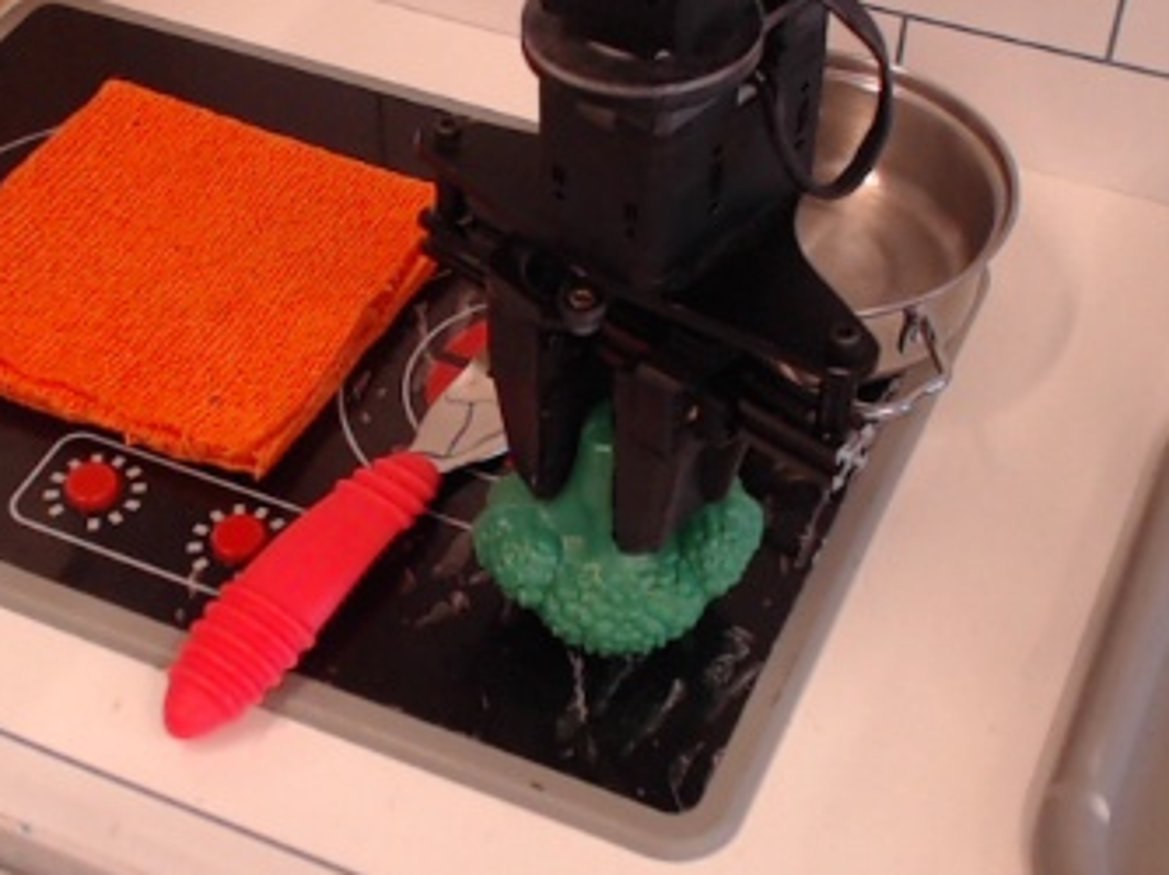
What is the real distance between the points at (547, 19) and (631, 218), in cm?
3.7
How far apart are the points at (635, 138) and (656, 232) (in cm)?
1.9
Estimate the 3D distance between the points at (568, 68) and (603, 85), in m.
0.007
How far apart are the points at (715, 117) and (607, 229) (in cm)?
2.8
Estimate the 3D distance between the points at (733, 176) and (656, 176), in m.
0.02
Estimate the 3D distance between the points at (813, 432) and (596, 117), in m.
0.07
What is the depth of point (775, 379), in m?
0.38
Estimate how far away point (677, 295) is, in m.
0.37
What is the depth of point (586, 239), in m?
0.37
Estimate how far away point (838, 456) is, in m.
0.37
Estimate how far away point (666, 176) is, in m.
0.35
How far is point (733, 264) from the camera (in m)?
0.37
